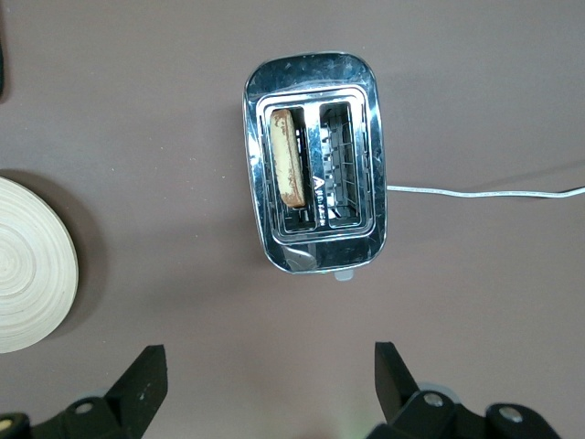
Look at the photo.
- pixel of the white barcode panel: no white barcode panel visible
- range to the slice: 399mm
